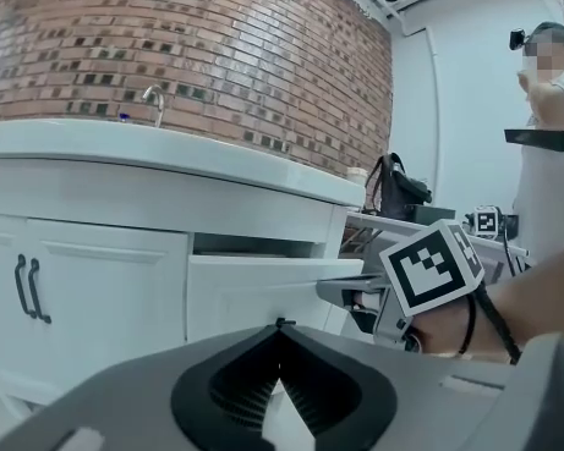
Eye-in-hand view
What's the camera-distance offset of point (409, 226) beyond point (160, 196)? In millimetres, please. A rough figure will do. Format: JSON Answer: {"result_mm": 248}
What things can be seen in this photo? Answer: There are white cabinets with a countertop, a faucet, a brick wall, a black bag, grippers, cubes with black-and-white markers, and a person.
Is point (160, 282) or point (447, 268) the nearer one? Format: JSON Answer: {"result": "point (447, 268)"}
Relative to point (142, 304), how far back does point (332, 100) sit? In millimetres, please. A rough figure will do. Format: JSON Answer: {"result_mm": 669}
100 mm — is the point at (267, 289) closer than that to the camera? Format: JSON Answer: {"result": false}
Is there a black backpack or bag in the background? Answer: Yes, there is.
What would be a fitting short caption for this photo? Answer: Grippers by a white kitchen counter
